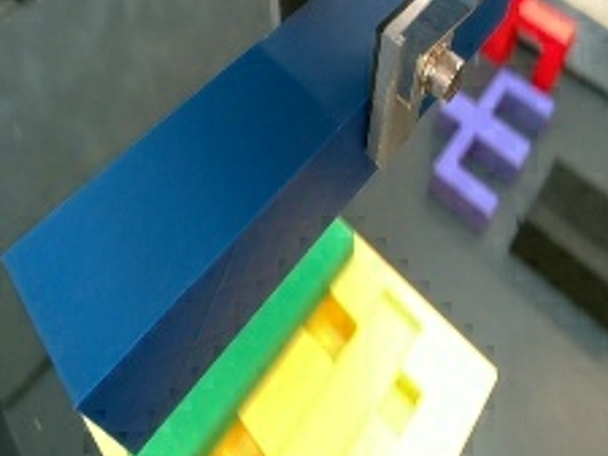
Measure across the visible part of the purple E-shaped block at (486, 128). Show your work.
True size: about 15.5 cm
Edges: (444, 200), (517, 77)
Size in pixels = sqrt((517 - 444)^2 + (200 - 77)^2) = 143 px
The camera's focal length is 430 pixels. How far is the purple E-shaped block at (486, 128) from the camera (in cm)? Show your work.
Depth = focal length * true size / size in pixels = 430 * 15.5 / 143 = 46.6 cm
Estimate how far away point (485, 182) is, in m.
0.471
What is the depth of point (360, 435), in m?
0.303
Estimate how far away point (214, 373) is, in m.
0.299
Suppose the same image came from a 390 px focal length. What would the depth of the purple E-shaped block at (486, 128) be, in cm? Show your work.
Depth = focal length * true size / size in pixels = 390 * 15.5 / 143 = 42.3 cm
